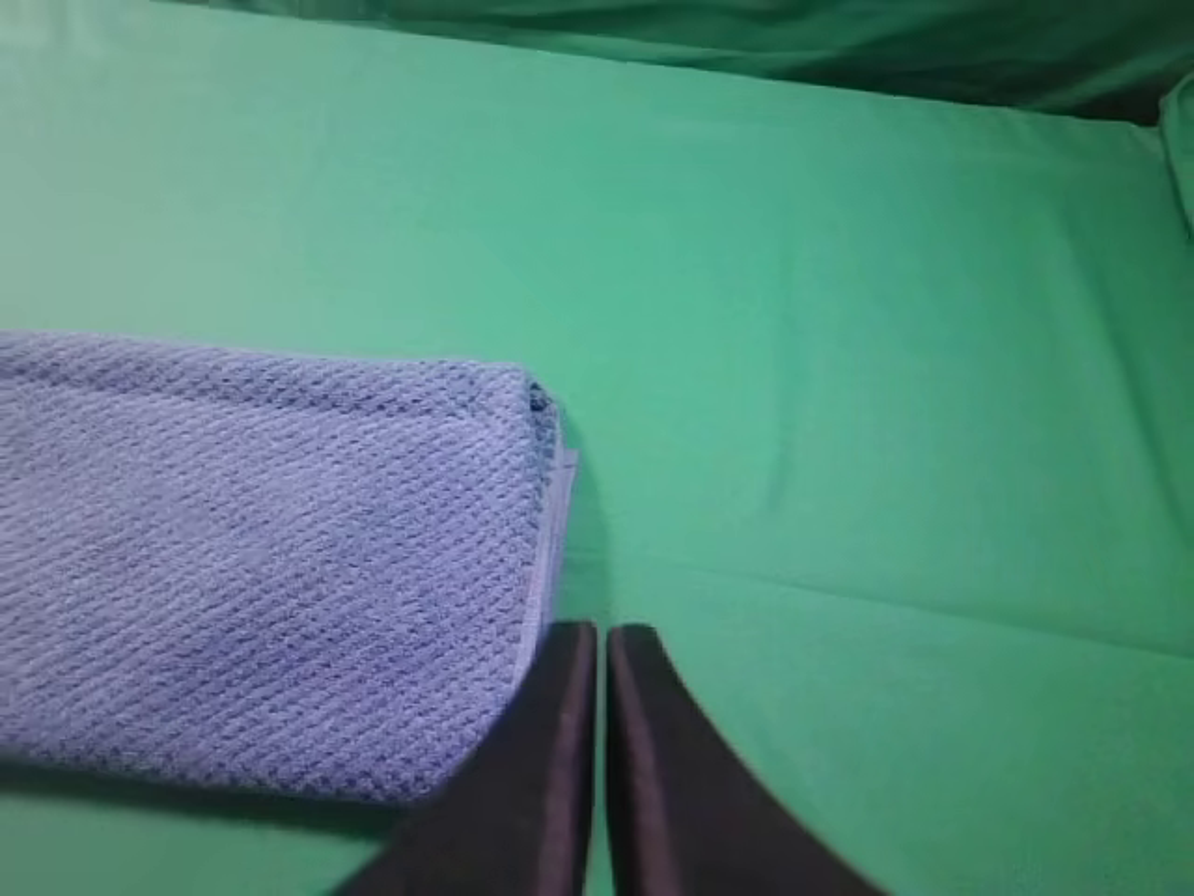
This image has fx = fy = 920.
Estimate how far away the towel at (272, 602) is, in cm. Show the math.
Actual span ≈ 21.1 cm
Endpoints: (260, 789), (290, 357)
Span in the image = √((290 − 260)² + (789 − 357)²) = 433 px
Depth = focal length × actual span ÷ span in the image = 920 × 21.1 ÷ 433 = 44.8 cm
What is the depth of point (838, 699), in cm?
42.2
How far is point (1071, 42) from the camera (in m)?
0.59
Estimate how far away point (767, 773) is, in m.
0.41
